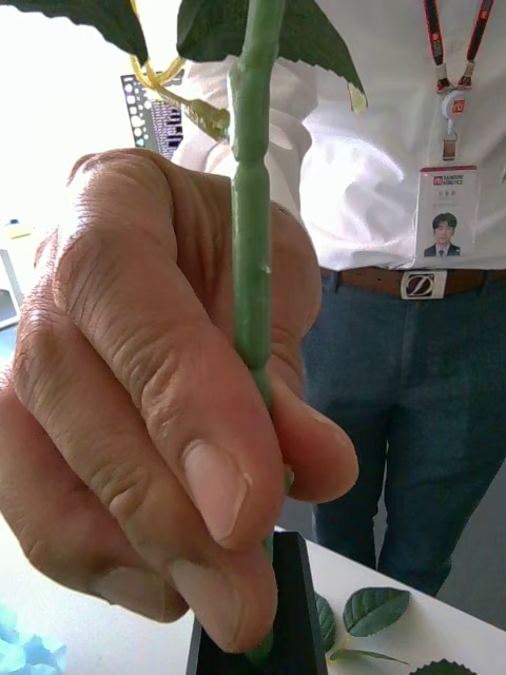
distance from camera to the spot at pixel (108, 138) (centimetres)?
251.5cm.
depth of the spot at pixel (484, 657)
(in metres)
0.332m.
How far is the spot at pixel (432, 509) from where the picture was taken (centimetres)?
64.6cm.
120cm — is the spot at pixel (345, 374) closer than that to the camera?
Yes.
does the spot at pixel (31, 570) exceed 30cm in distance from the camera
Yes.
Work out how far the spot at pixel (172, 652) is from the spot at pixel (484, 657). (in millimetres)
258mm.
